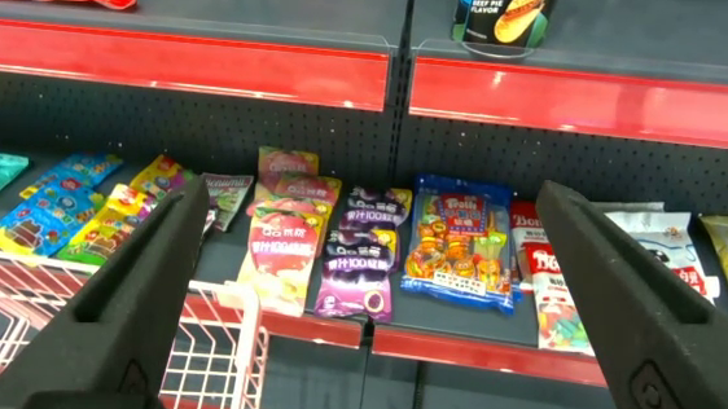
### For this image, determine the depth of the surface at <108, 341>. Use inches. Answer in JSON.
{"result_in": 2.8}

### For this image, determine the depth of the surface at <674, 383>. Use inches. Answer in JSON.
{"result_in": 3.1}

### For this image, determine the depth of the surface at <170, 124>. Use inches. Answer in JSON.
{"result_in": 28.8}

### For this image, determine the depth of the surface at <609, 275>. Use inches. Answer in JSON.
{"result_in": 3.9}

### For this image, determine the depth of the surface at <727, 21>. Use inches. Answer in JSON.
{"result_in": 13.3}

### For this image, determine the depth of the surface at <342, 135>. Use inches. Answer in JSON.
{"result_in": 27.9}

### Tell me the distance between the camera and the surface at <709, 383>. Use inches. Answer in JSON.
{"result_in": 2.8}

### How far do you reckon the surface at <709, 383> is from the surface at <609, 275>? Use inches. Answer in JSON.
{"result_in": 1.2}

